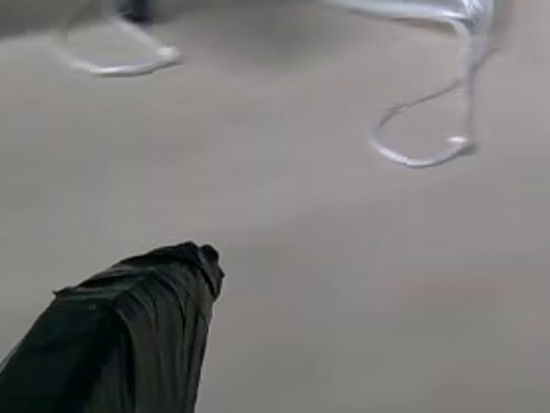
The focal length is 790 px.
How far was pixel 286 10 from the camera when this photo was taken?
0.381 m

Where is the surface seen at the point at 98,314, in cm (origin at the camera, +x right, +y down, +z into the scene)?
(-1.6, 1.0, 7.6)

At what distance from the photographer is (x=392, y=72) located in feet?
1.129

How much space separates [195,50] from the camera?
0.350 meters

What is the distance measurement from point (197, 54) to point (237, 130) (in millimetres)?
57

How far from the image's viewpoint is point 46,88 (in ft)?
1.062

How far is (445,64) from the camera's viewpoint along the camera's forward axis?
35.3 cm

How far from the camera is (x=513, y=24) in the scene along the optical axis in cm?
38.9

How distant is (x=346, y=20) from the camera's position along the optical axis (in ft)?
1.233

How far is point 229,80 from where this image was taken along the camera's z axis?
33.3cm

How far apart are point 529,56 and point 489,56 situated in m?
0.021

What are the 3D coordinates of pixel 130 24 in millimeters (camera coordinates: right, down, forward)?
(-63, -81, 362)

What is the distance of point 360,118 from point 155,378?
243 millimetres

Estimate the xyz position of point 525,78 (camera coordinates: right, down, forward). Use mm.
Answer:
(115, -59, 349)

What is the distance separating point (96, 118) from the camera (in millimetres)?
310
